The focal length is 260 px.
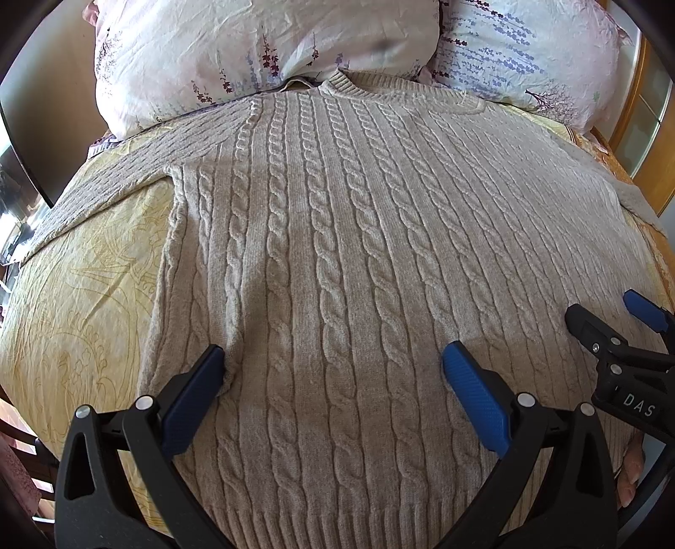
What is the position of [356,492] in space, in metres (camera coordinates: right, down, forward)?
(0.008, 0.088, 0.078)

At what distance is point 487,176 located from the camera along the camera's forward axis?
0.178m

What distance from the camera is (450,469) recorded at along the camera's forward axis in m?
0.080

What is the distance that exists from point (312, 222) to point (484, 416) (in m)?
0.131

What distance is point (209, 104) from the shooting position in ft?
0.901

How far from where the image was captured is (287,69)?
0.248m

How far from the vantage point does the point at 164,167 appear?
0.186 meters

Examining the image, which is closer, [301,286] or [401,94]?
[301,286]

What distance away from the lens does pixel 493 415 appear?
62 millimetres

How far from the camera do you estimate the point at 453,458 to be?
83mm

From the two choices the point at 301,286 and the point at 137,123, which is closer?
the point at 301,286

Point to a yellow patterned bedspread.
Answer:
(85, 295)

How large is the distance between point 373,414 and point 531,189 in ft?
0.733

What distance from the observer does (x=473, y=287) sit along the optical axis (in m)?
0.126

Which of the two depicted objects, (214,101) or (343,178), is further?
(214,101)

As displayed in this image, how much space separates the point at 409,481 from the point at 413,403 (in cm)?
3.6

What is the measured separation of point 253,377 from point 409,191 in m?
0.147

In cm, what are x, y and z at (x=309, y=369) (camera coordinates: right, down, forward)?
(-1.2, 4.1, 10.7)
